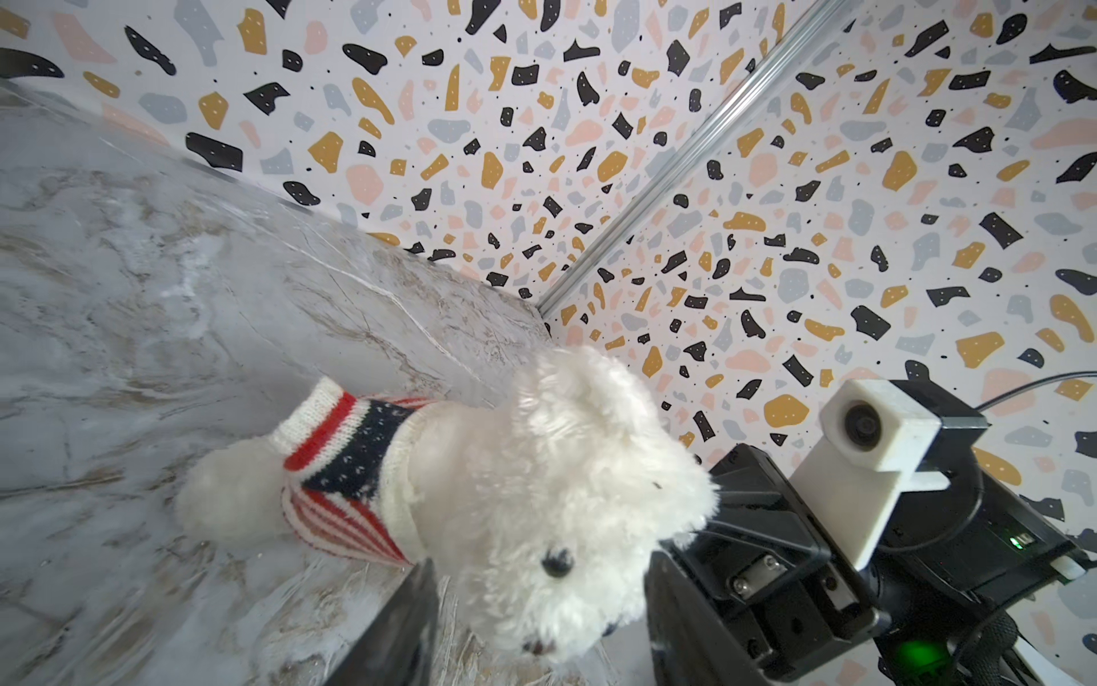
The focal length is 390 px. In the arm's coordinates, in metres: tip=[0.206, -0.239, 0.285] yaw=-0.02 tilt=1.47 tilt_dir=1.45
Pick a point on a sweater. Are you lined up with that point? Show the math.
Sweater: pixel (350, 469)
Spot straight below the gripper: below the picture
Error right in the picture ≈ -0.033 m
Error up in the picture ≈ 0.070 m
Picture right, in the arm's axes = (cos(yaw), sin(yaw)) = (cos(-0.02), sin(-0.02)) = (1.000, -0.020)
Picture up, in the arm's axes = (-sin(yaw), cos(yaw)) = (0.020, 1.000)
Move = error right * picture right + error up * picture up = -0.033 * (1.000, -0.020) + 0.070 * (0.020, 1.000) = (-0.032, 0.071) m
New position = tip + move = (0.206, -0.239) + (-0.032, 0.071) = (0.174, -0.168) m
Length of the move = sqrt((-0.032)^2 + 0.071^2) = 0.078 m
Lined up (within 0.02 m)? 0.078 >= 0.02, so no
